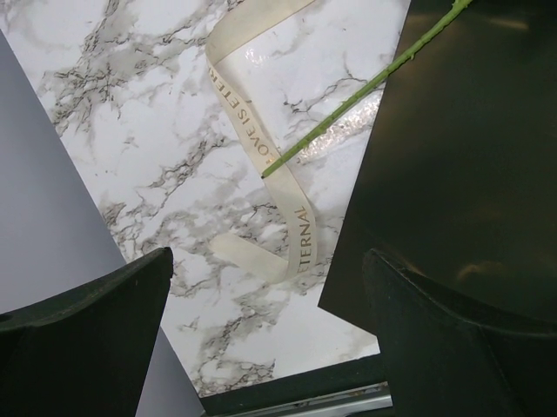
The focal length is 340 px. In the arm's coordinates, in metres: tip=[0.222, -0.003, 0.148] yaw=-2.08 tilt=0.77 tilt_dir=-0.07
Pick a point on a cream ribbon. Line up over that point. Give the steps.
Cream ribbon: pixel (254, 16)
Where the gripper would land: (337, 206)
Offset right in the image: about -0.068 m
Offset up in the image: about 0.147 m
Image right, in the arm's axes = (cos(yaw), sin(yaw)) = (cos(-2.08), sin(-2.08)) = (-0.487, -0.873)
Image up, in the arm's axes = (-sin(yaw), cos(yaw)) = (0.873, -0.487)
Move = offset right * image right + offset up * image up = -0.068 * (-0.487, -0.873) + 0.147 * (0.873, -0.487) = (0.161, -0.012) m
Target = tip + move = (0.222, -0.003) + (0.161, -0.012) = (0.383, -0.015) m
Length of the move = sqrt(0.161^2 + (-0.012)^2) = 0.161 m
Lined up before the move (within 0.02 m)? 0.161 >= 0.02, so no
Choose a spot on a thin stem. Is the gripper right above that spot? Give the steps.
Thin stem: pixel (283, 161)
Where the gripper would land: (337, 206)
Offset right in the image: about -0.045 m
Offset up in the image: about 0.036 m
Image right, in the arm's axes = (cos(yaw), sin(yaw)) = (cos(-2.08), sin(-2.08)) = (-0.487, -0.873)
Image up, in the arm's axes = (-sin(yaw), cos(yaw)) = (0.873, -0.487)
Move = offset right * image right + offset up * image up = -0.045 * (-0.487, -0.873) + 0.036 * (0.873, -0.487) = (0.053, 0.022) m
Target = tip + move = (0.222, -0.003) + (0.053, 0.022) = (0.275, 0.019) m
Length of the move = sqrt(0.053^2 + 0.022^2) = 0.057 m
Lined up (within 0.02 m)? 0.057 >= 0.02, so no
